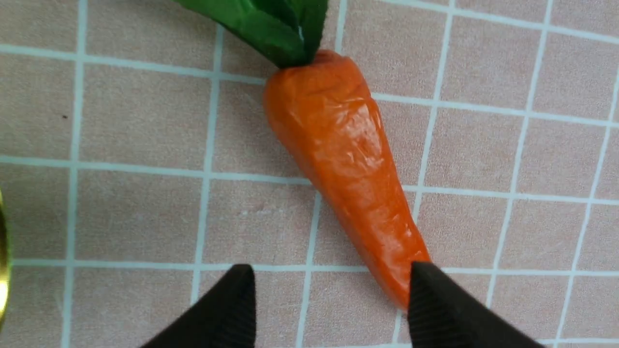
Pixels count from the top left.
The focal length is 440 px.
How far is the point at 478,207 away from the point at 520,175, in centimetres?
The point at 478,207 and the point at 520,175 sit about 2.6 centimetres from each other.

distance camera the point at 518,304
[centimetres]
The point at 518,304 sits 22.9 centimetres from the camera.

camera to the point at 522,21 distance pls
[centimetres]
In camera coordinates, the point at 522,21 has a depth of 20.1 centimetres.

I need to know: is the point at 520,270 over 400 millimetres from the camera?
nope

